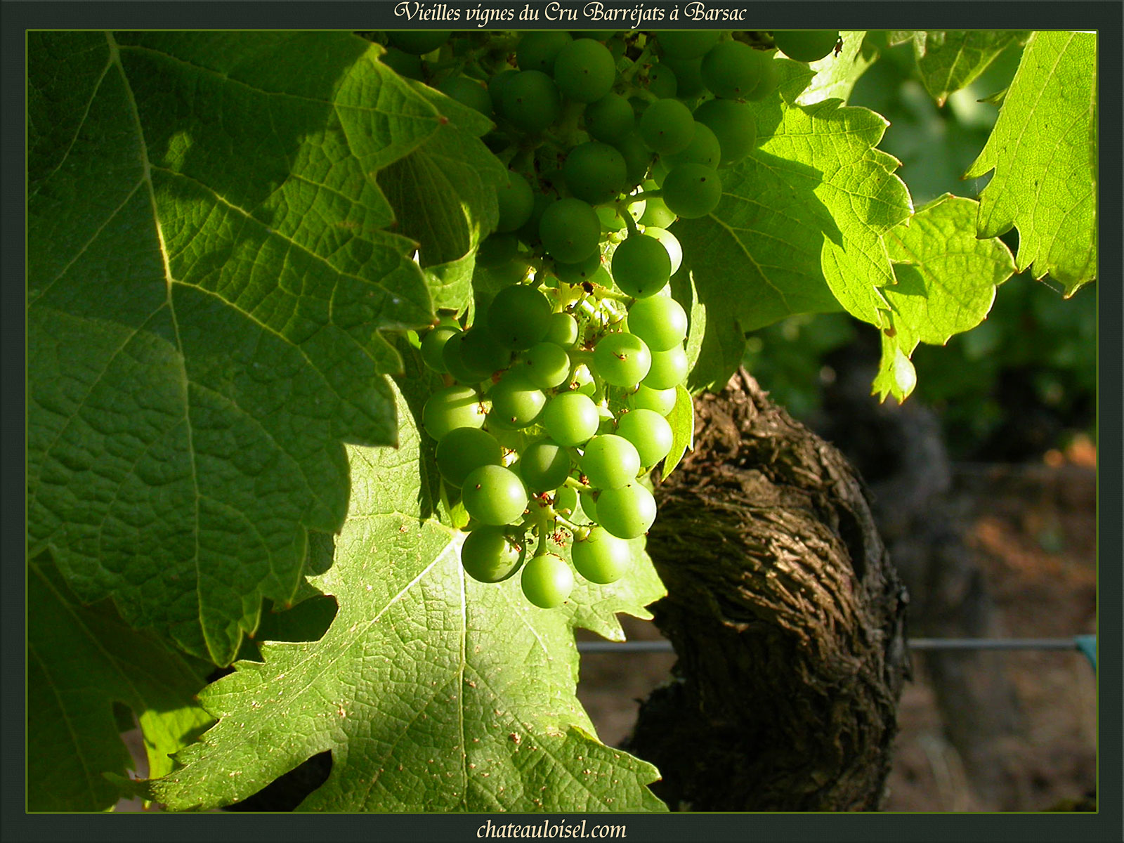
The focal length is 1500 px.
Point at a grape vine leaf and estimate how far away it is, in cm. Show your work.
Position in the image: (207, 310)
Opposite edges: (175, 638), (239, 36)
Size in pixels = √((239 − 175)² + (638 − 36)²) = 605 px
Real size ≈ 11.4 cm
Depth = focal length × real size ÷ size in pixels = 1500 × 11.4 ÷ 605 = 28.3 cm
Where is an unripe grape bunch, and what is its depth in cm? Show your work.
Position in the image: (578, 282)
Opposite edges: (524, 593), (627, 35)
Size in pixels = √((627 − 524)² + (593 − 35)²) = 567 px
Real size ≈ 11.2 cm
Depth = focal length × real size ÷ size in pixels = 1500 × 11.2 ÷ 567 = 29.6 cm
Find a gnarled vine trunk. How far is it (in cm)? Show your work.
Position in the image: (770, 621)
Opposite edges: (743, 371), (784, 809)
Size in pixels = √((784 − 743)² + (809 − 371)²) = 440 px
Real size ≈ 12.1 cm
Depth = focal length × real size ÷ size in pixels = 1500 × 12.1 ÷ 440 = 41.2 cm
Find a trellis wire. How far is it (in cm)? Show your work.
Position in the image: (915, 644)
Opposite edges: (578, 649), (1077, 644)
Size in pixels = √((1077 − 578)² + (649 − 644)²) = 499 px
Real size ≈ 16.9 cm
Depth = focal length × real size ÷ size in pixels = 1500 × 16.9 ÷ 499 = 50.8 cm
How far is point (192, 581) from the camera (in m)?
0.282
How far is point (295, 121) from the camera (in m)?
0.285
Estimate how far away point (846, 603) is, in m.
0.409
